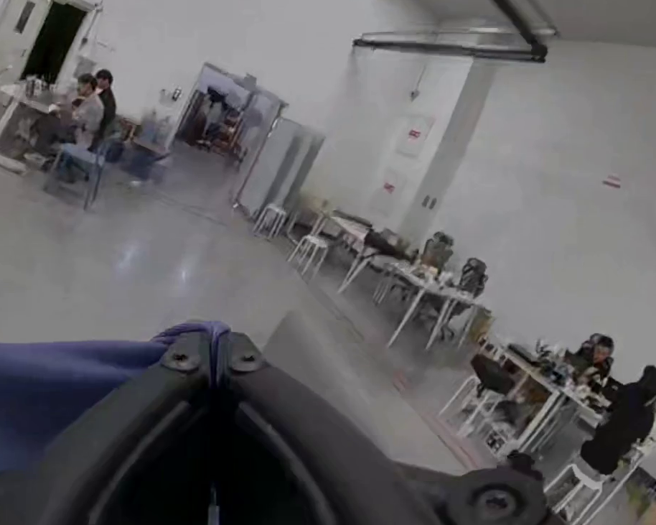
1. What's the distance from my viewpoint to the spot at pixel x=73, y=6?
~4.42 metres
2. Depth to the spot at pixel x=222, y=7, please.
~5.57 metres
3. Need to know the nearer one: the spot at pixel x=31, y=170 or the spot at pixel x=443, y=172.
the spot at pixel x=31, y=170
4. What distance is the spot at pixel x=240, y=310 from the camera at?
~3.55 metres
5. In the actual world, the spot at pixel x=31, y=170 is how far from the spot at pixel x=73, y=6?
~3.23 metres
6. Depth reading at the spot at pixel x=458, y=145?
~7.57 metres
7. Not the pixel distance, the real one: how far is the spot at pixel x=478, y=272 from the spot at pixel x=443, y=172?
~2.54 metres
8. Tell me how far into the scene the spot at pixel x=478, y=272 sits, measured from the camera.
~5.87 metres
